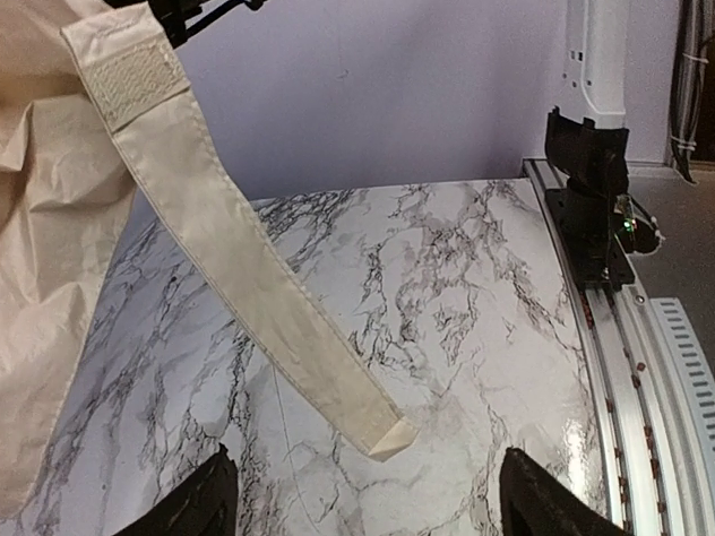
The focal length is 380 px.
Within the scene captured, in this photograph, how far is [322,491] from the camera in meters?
0.25

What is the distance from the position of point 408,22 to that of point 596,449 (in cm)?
57.6

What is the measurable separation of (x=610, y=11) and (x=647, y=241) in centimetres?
27.3

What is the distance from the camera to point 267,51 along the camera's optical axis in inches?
21.90

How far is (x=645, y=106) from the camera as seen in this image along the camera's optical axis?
0.46 meters

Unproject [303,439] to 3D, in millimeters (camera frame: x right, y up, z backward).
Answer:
(-44, -139, -288)

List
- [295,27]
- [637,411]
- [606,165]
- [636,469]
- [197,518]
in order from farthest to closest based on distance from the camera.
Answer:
[295,27]
[606,165]
[637,411]
[636,469]
[197,518]

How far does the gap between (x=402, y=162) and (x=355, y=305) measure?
13.36 inches

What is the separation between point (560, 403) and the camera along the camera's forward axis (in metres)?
0.26

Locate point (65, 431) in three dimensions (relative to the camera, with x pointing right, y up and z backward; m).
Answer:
(-0.342, -0.187, -0.327)

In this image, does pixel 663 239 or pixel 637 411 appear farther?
pixel 663 239

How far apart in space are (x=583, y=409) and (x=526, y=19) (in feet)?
1.71

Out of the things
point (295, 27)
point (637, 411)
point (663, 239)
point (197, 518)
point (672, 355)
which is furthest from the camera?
point (295, 27)

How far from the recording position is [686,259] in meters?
0.34

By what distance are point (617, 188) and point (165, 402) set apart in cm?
51.3

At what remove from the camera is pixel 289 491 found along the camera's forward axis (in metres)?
0.25

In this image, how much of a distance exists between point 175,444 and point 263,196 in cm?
54.5

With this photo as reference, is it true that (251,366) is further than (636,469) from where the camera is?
Yes

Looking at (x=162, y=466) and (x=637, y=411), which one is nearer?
(x=637, y=411)

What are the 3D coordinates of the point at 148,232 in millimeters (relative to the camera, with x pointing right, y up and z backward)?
(-413, 72, -678)

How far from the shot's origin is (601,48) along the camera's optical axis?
0.25 meters

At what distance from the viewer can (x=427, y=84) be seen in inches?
21.51

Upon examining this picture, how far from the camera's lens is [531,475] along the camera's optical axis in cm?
7.2
